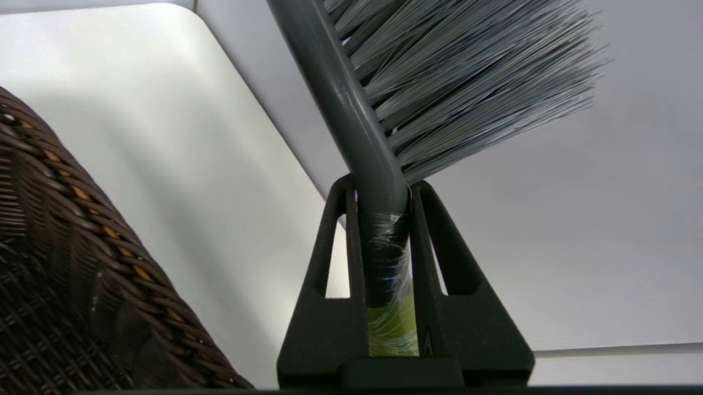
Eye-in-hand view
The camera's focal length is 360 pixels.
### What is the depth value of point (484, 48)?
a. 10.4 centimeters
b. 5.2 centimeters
a. 10.4 centimeters

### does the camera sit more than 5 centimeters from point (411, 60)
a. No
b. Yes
b. Yes

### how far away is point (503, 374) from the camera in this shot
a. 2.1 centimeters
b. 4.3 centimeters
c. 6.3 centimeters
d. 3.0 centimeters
c. 6.3 centimeters

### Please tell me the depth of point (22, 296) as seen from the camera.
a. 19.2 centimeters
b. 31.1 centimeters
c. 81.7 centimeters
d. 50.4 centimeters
a. 19.2 centimeters

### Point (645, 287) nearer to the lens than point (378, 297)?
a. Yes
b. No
b. No

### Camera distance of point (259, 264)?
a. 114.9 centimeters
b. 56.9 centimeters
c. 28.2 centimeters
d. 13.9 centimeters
c. 28.2 centimeters

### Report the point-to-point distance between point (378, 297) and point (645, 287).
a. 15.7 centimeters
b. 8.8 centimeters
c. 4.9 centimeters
a. 15.7 centimeters

